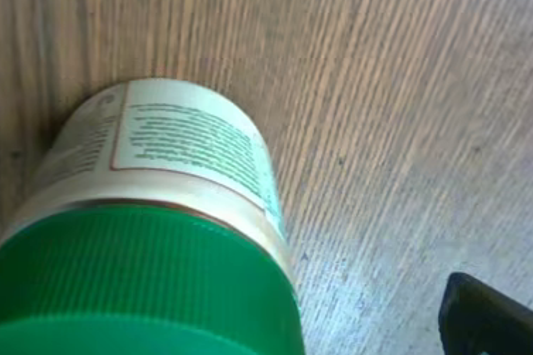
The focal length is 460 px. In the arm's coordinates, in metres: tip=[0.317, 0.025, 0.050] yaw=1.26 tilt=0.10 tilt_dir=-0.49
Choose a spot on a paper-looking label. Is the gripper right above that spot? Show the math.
Paper-looking label: pixel (190, 139)
Spot straight below the gripper: (210, 145)
Gap right in the image ≈ -0.004 m
Gap up in the image ≈ 0.025 m
Image right, in the arm's axes = (cos(yaw), sin(yaw)) = (cos(1.26), sin(1.26)) = (0.306, 0.952)
Image up, in the arm's axes = (-sin(yaw), cos(yaw)) = (-0.952, 0.306)
Move = gap right × image right + gap up × image up = -0.004 × (0.306, 0.952) + 0.025 × (-0.952, 0.306) = (-0.025, 0.004) m
Goal = tip + move = (0.317, 0.025) + (-0.025, 0.004) = (0.292, 0.029) m
Distance to move = √((-0.025)² + 0.004²) = 0.025 m
Lined up (within 0.02 m)? 0.025 ≥ 0.02, so no
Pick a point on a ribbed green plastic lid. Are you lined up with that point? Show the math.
Ribbed green plastic lid: pixel (125, 309)
Spot straight below the gripper: (210, 145)
Gap right in the image ≈ -0.011 m
Gap up in the image ≈ 0.023 m (measured parallel to the ground, though from here the point appears below the landing spot)
Image right, in the arm's axes = (cos(yaw), sin(yaw)) = (cos(1.26), sin(1.26)) = (0.306, 0.952)
Image up, in the arm's axes = (-sin(yaw), cos(yaw)) = (-0.952, 0.306)
Move = gap right × image right + gap up × image up = -0.011 × (0.306, 0.952) + 0.023 × (-0.952, 0.306) = (-0.025, -0.003) m
Goal = tip + move = (0.317, 0.025) + (-0.025, -0.003) = (0.292, 0.022) m
Distance to move = √((-0.025)² + (-0.003)²) = 0.025 m
Lined up (within 0.02 m)? 0.025 ≥ 0.02, so no
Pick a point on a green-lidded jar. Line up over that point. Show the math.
Green-lidded jar: pixel (167, 174)
Spot straight below the gripper: (210, 145)
Gap right in the image ≈ -0.007 m
Gap up in the image ≈ 0.026 m (measured parallel to the ground, though from here the point appears below the landing spot)
Image right, in the arm's axes = (cos(yaw), sin(yaw)) = (cos(1.26), sin(1.26)) = (0.306, 0.952)
Image up, in the arm's axes = (-sin(yaw), cos(yaw)) = (-0.952, 0.306)
Move = gap right × image right + gap up × image up = -0.007 × (0.306, 0.952) + 0.026 × (-0.952, 0.306) = (-0.027, 0.001) m
Goal = tip + move = (0.317, 0.025) + (-0.027, 0.001) = (0.290, 0.026) m
Distance to move = √((-0.027)² + 0.001²) = 0.027 m
Lined up before moving (within 0.02 m)? 0.027 ≥ 0.02, so no
